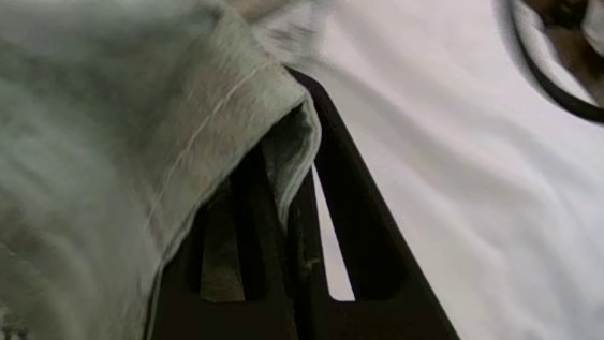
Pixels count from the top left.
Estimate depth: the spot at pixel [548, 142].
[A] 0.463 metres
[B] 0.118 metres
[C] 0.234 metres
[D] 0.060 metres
A
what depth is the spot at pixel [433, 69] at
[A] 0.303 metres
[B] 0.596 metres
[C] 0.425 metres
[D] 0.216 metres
C
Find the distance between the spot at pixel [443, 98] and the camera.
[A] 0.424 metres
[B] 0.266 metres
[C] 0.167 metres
A
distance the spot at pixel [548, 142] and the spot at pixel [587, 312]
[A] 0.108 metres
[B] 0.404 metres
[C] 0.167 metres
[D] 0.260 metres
A
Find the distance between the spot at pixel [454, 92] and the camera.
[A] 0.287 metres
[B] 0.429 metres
B
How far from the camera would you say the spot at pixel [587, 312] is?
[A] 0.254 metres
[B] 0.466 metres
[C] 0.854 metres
B
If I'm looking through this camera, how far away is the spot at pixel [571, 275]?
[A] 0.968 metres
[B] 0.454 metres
B
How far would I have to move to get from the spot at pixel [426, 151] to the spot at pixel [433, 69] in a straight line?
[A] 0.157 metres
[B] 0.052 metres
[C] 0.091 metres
B
